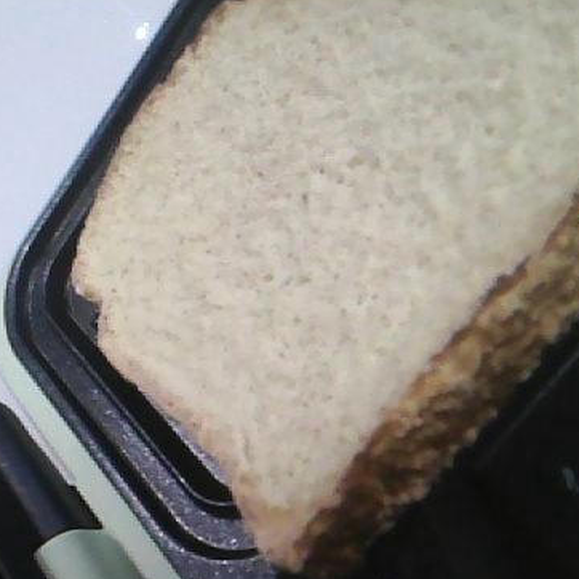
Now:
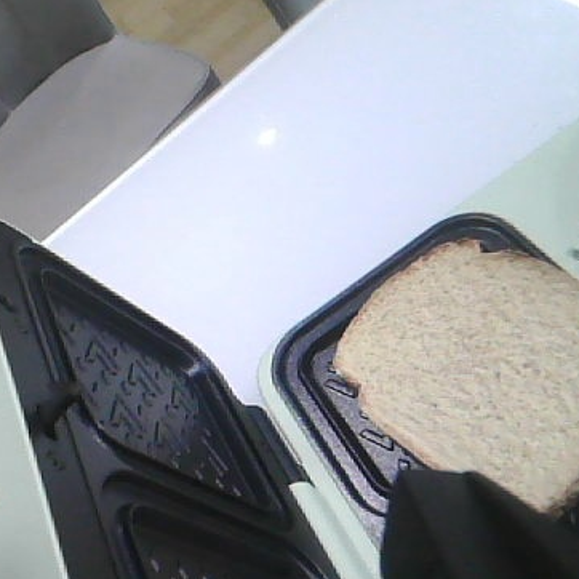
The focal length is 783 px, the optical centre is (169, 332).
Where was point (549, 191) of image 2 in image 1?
out of view
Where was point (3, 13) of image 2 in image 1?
out of view
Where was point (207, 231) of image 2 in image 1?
out of view
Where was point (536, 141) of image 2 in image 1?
out of view
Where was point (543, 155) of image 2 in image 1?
out of view
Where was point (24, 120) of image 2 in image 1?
out of view
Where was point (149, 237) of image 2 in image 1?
out of view
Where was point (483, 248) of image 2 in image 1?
out of view
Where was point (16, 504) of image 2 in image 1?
out of view
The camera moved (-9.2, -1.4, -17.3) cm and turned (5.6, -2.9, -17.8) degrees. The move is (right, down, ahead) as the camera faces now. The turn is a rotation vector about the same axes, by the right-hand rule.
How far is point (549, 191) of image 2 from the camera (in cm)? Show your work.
Same point in image 1: out of view, so can't triangulate
Estimated depth ≈ 37.4 cm
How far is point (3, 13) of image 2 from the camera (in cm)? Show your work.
Same point in image 1: out of view, so can't triangulate
Estimated depth ≈ 137.7 cm
